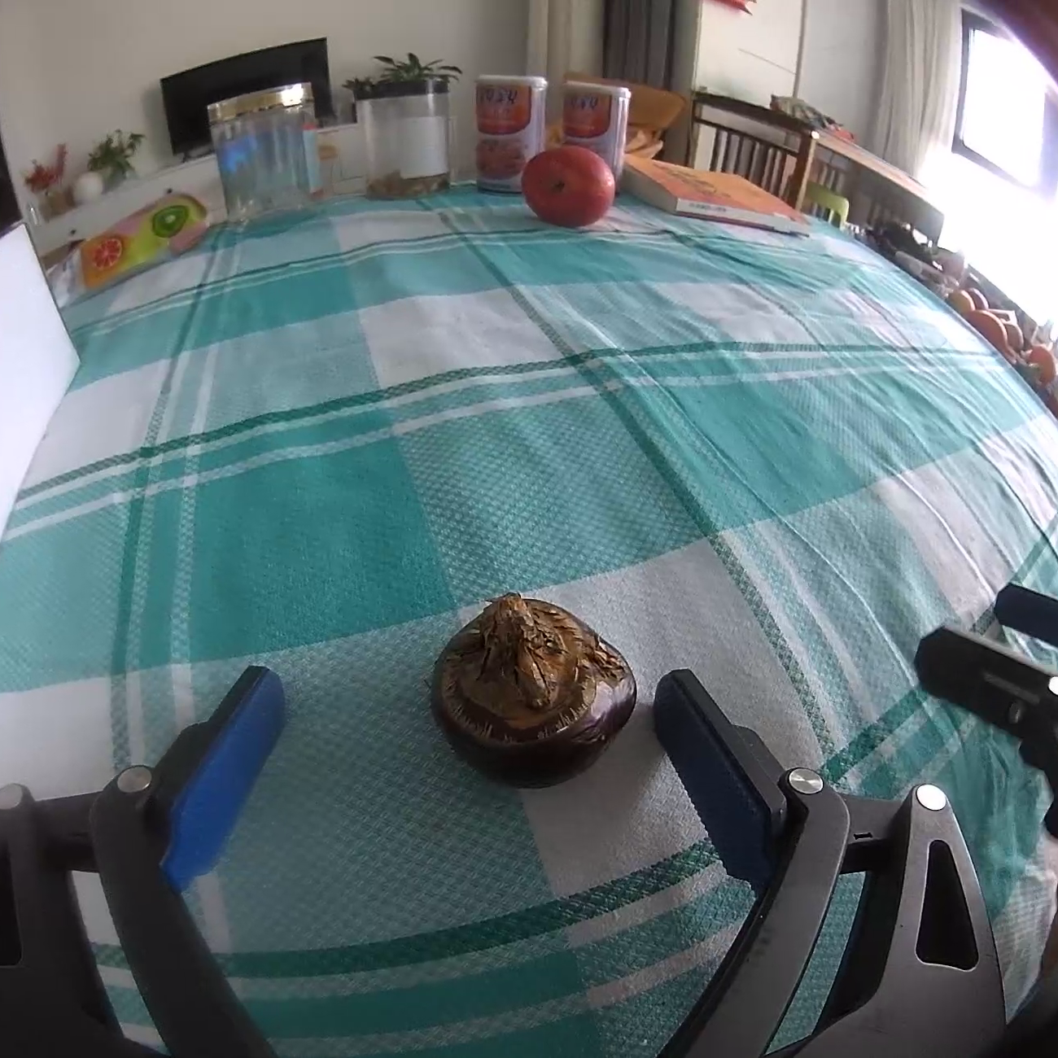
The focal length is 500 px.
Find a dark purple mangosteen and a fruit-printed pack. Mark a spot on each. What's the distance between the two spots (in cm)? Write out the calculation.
Dark purple mangosteen: at (535, 709), depth ~ 8.6 cm
Fruit-printed pack: at (138, 241), depth ~ 28.8 cm
Offset in the image plane ~ 38.5 cm
Depth offset = 28.8 - 8.6 = 20.2 cm
Straight-line distance = sqrt(offset in the image plane**2 + depth offset**2) = sqrt(38.5**2 + 20.2**2) = 43.5 cm
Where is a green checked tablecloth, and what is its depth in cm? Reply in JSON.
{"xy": [391, 391], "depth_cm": 18.3}
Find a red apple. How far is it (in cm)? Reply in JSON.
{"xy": [567, 185], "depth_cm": 28.3}
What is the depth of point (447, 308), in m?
0.223
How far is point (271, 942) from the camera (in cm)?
7.6
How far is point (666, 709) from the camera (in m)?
0.101
